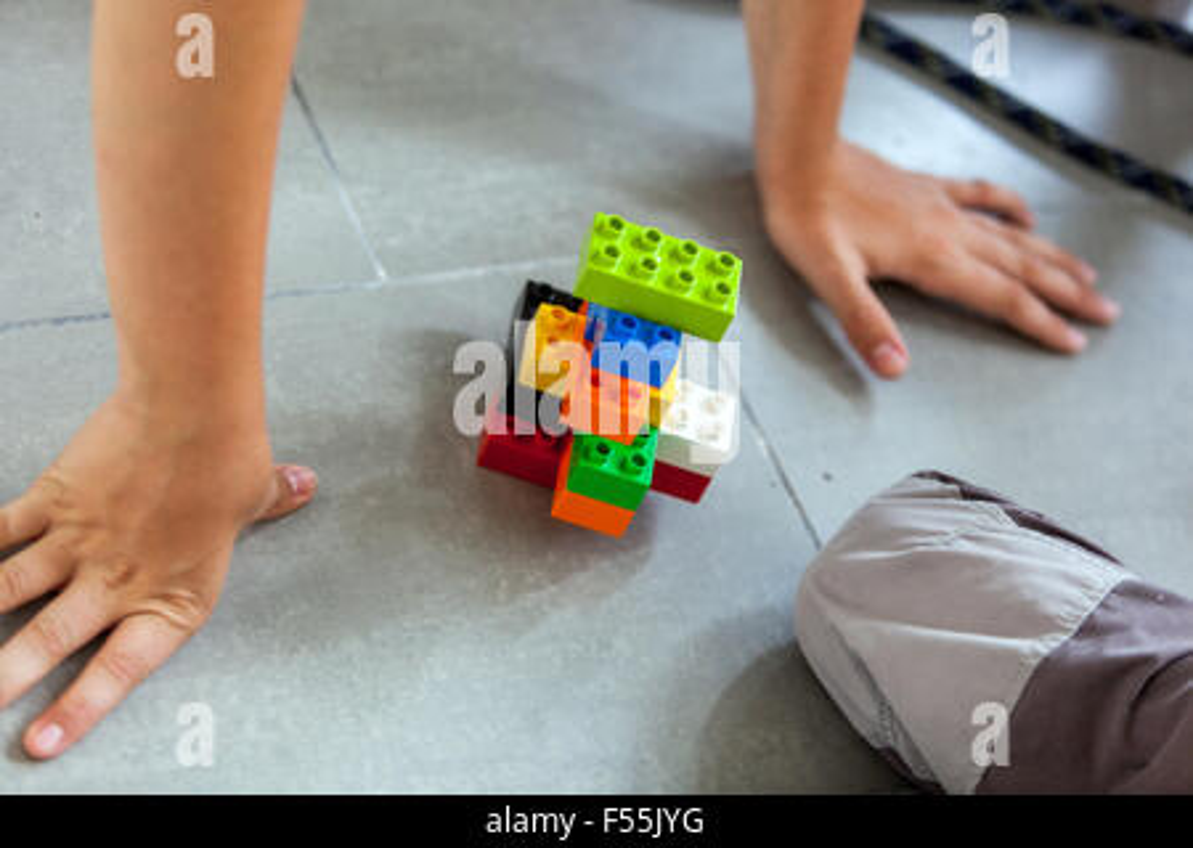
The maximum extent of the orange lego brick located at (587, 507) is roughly 3.3 centimeters.
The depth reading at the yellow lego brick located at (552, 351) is 63.1 centimeters.
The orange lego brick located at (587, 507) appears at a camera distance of 64.5 centimeters.
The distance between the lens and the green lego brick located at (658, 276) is 61.7 centimeters.
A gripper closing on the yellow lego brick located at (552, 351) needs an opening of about 3.3 centimeters.
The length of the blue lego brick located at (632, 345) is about 3.6 centimeters.
